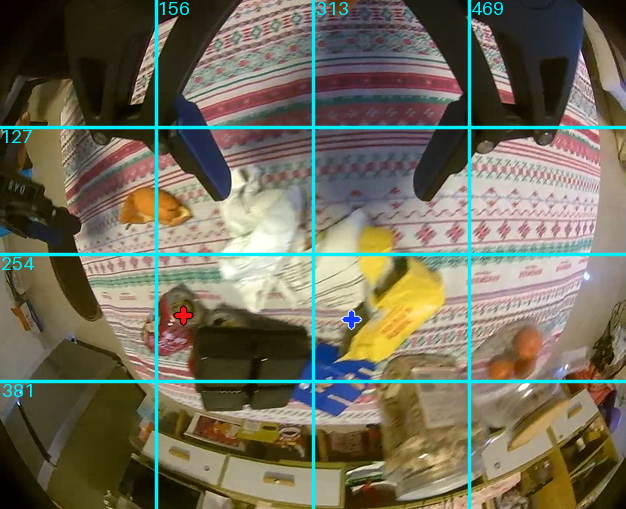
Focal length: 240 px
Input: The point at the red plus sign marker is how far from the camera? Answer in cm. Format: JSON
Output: {"estimate_cm": 20.1}
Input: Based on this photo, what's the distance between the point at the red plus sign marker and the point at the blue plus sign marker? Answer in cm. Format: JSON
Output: {"estimate_cm": 16.3}
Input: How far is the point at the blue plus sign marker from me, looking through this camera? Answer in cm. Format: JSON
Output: {"estimate_cm": 21.7}
